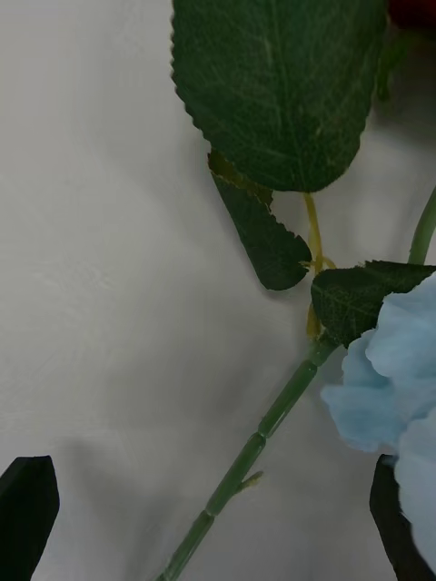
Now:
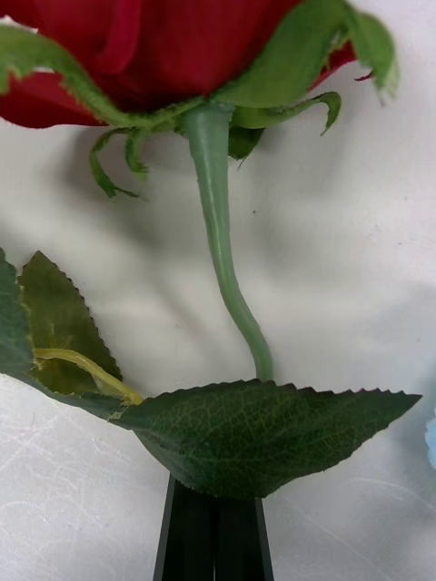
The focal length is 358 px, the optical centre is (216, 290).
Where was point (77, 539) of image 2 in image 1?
[82, 363]
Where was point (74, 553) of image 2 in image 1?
[79, 375]
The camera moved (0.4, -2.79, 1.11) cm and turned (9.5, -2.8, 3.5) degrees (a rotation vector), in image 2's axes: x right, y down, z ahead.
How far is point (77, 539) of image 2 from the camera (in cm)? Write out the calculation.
In image 1: (82, 363)
Lens distortion: too large to triangulate
Depth ≈ 10.6 cm
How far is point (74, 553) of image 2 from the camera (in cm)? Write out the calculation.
In image 1: (79, 375)
Lens distortion: too large to triangulate
Depth ≈ 10.6 cm
